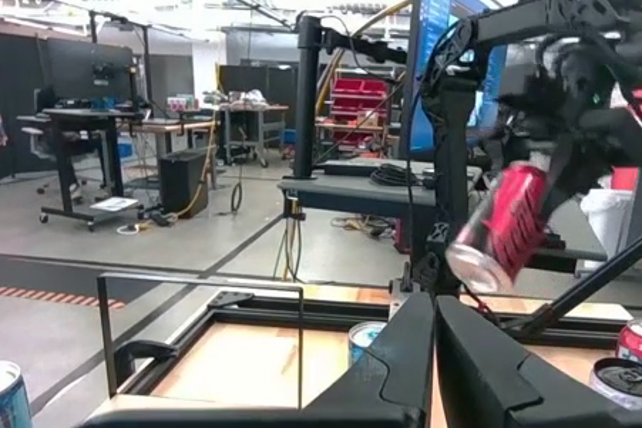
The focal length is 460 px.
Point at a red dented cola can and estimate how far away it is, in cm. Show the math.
Position in the image: (493, 248)
Edges: (468, 285), (544, 175)
Size in the image = sqrt((544 - 468)^2 + (285 - 175)^2) = 134 px
Physical size ≈ 12.7 cm
Depth = focal length * physical size / size in the image = 460 * 12.7 / 134 = 43.6 cm
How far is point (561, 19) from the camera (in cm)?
47.7
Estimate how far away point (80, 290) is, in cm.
268.0
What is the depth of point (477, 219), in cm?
44.8
